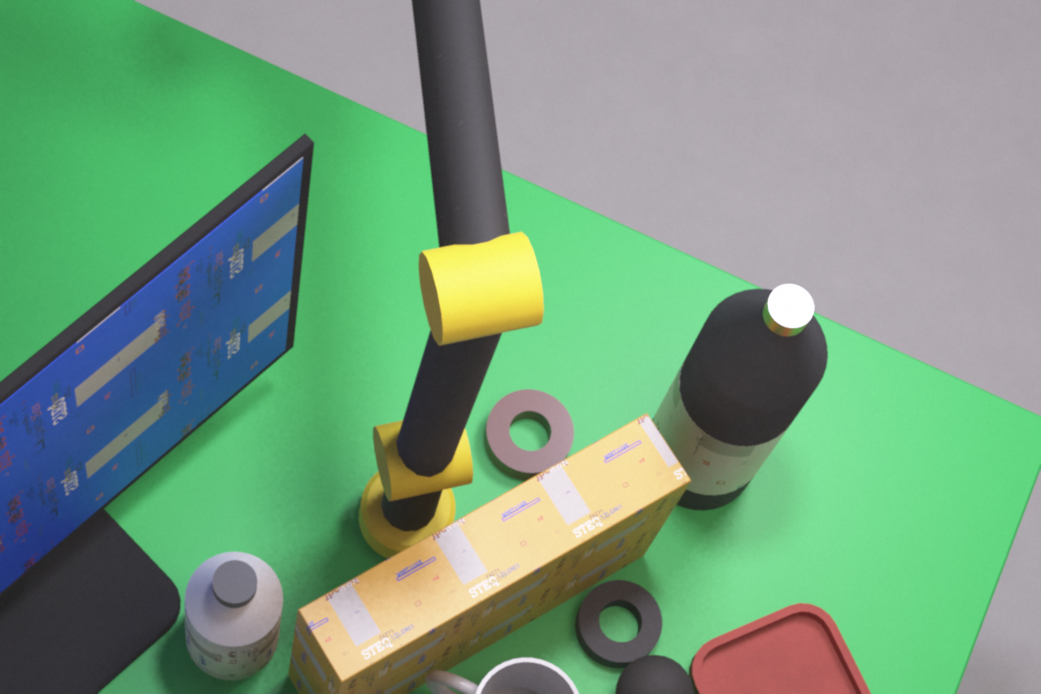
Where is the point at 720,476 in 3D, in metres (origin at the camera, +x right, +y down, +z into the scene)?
(0.145, 0.094, 1.736)

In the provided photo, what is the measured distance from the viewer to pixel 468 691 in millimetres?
1670

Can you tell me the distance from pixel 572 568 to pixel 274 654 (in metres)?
0.237

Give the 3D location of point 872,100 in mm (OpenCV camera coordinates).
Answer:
(405, -284, 2750)

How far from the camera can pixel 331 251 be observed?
185.3cm

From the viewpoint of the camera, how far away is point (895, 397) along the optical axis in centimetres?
186.8

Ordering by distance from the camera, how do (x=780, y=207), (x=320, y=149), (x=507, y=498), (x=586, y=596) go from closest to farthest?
(x=507, y=498)
(x=586, y=596)
(x=320, y=149)
(x=780, y=207)

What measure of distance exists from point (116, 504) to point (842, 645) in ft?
1.797

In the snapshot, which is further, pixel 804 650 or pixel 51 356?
pixel 804 650

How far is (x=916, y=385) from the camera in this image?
1.874 m

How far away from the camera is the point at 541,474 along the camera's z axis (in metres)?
1.609

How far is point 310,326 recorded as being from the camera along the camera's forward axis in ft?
5.999

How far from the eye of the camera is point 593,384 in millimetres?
1840

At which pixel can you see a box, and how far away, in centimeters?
(490, 569), 158.1 centimeters

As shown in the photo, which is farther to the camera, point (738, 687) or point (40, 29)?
point (40, 29)

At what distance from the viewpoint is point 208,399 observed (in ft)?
5.467

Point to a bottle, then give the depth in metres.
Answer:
(233, 615), 1.613 metres

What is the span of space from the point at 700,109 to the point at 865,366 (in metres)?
0.893

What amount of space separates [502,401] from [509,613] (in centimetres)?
19.3
